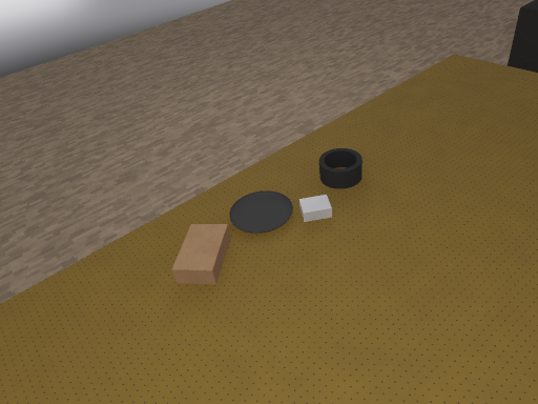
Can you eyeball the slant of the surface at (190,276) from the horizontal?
around 90 deg

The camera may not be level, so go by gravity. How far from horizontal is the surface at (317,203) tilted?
around 0 deg

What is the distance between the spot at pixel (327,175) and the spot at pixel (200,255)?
around 13.9 inches

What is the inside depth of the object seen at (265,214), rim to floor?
around 0.3 inches

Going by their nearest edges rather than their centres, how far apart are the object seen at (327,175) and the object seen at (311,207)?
around 2.2 inches

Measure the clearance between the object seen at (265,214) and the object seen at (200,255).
around 0.9 inches

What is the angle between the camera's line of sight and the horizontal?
around 38 deg

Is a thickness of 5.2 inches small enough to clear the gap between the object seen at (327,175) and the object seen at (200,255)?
yes

